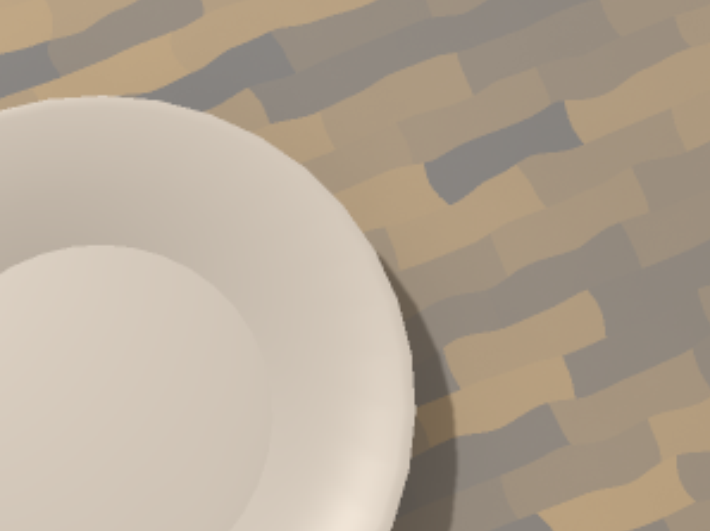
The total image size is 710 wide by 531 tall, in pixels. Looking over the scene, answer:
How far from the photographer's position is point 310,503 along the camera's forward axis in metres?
0.44

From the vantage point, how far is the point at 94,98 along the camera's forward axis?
471 millimetres

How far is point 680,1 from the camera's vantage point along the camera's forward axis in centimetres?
49.1

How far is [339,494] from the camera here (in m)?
0.44

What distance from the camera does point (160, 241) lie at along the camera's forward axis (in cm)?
47.1

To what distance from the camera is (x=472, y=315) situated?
1.535 ft

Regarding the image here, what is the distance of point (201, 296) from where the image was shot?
0.47m

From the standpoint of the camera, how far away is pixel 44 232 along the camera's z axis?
0.47m
